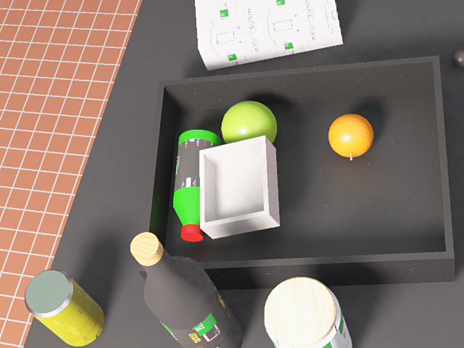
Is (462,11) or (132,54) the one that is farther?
(132,54)

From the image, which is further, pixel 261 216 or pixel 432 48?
pixel 432 48

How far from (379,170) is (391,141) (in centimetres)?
4.8

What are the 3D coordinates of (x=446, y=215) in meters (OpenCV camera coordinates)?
(0.264, 0.051, 1.098)

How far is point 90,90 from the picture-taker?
7.963 ft

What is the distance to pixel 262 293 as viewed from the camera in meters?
1.184

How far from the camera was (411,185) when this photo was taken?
1.208m

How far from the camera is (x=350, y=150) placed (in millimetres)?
1213

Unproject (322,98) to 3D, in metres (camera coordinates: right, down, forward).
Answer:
(0.133, -0.110, 1.304)

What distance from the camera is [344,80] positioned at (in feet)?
4.133

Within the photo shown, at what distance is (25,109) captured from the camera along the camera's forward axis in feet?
8.025

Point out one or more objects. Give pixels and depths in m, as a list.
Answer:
- jar (305, 316): 1.002 m

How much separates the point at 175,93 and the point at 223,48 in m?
0.103

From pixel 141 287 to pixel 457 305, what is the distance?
16.63 inches

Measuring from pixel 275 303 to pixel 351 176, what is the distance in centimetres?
28.7

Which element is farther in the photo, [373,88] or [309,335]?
[373,88]

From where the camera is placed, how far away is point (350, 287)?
116.1 cm

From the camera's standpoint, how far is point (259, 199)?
3.881 feet
